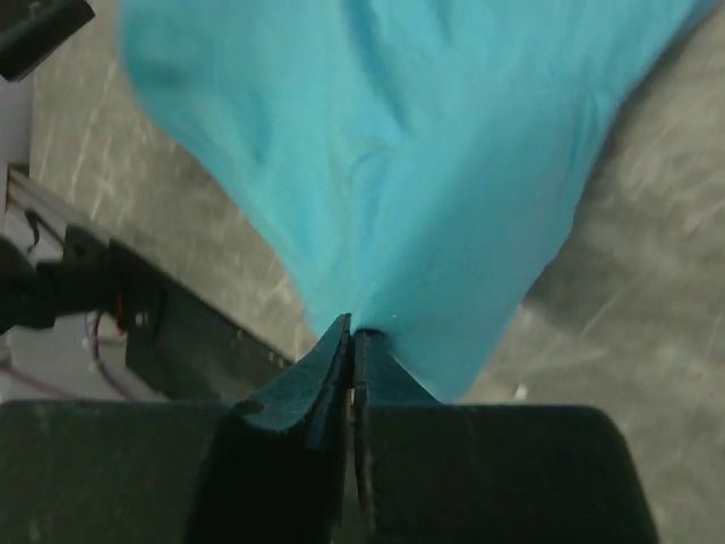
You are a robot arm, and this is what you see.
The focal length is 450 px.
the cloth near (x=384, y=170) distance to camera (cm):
27.4
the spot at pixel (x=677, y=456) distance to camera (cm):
22.2
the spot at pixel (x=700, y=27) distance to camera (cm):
20.0
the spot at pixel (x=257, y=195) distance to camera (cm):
34.2
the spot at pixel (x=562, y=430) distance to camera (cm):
3.2
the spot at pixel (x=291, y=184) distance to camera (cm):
32.4
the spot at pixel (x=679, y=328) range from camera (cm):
21.7
